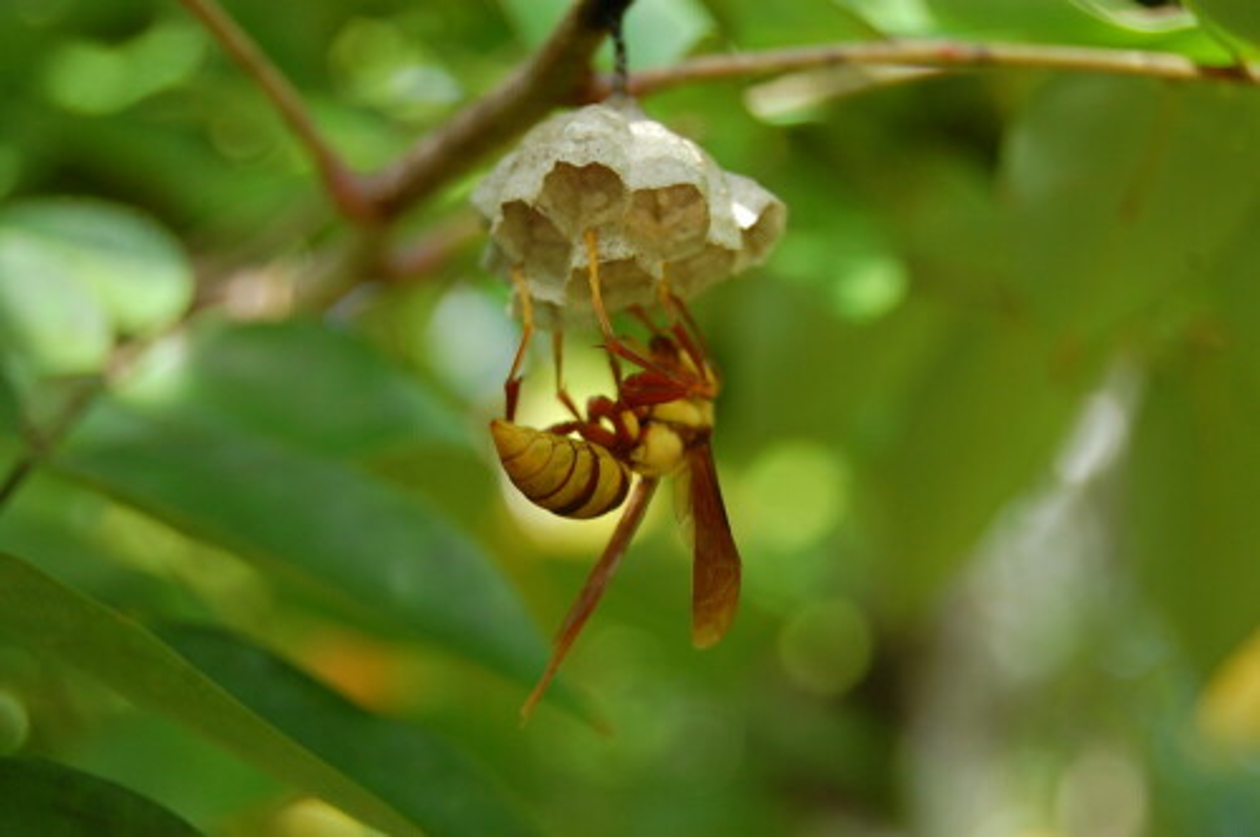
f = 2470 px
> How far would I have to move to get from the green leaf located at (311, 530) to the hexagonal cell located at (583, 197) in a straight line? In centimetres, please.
3.3 cm
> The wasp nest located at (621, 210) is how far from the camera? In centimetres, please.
17.3 cm
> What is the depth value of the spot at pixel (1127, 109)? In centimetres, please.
20.2 cm
